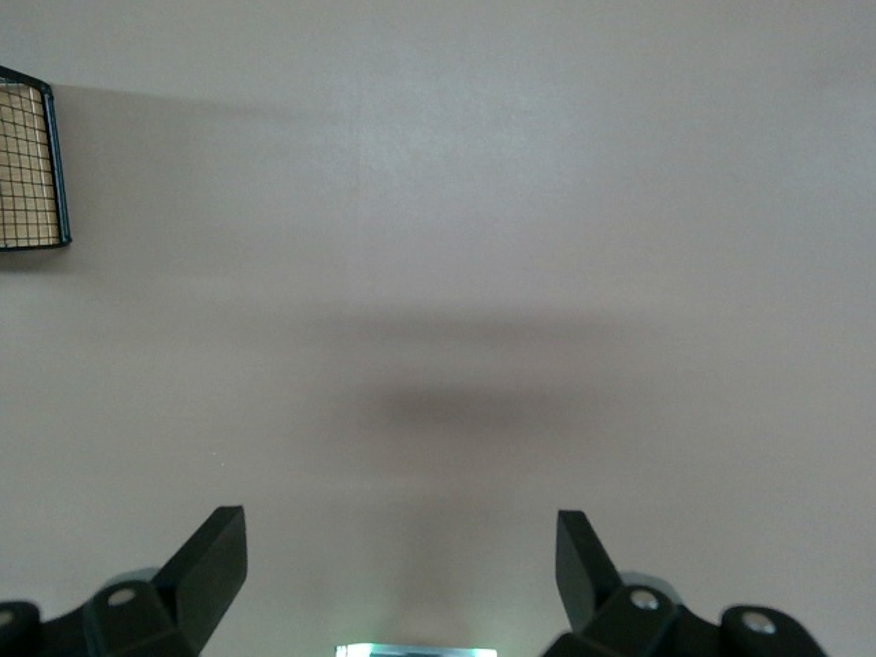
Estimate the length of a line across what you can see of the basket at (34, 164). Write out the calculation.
Physical span ~ 15.9 cm
Edges: (35, 78), (35, 248)
Span in pixels = 248 - 78 = 170 px
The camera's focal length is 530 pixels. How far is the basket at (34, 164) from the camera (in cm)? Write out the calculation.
Distance = focal length * physical span / span in pixels = 530 * 15.9 / 170 = 49.6 cm
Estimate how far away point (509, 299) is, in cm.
54.5
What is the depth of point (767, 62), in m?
0.494
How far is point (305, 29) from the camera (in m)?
0.497
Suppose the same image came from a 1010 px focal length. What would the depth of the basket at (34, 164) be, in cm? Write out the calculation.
Distance = focal length * physical span / span in pixels = 1010 * 15.9 / 170 = 94.5 cm
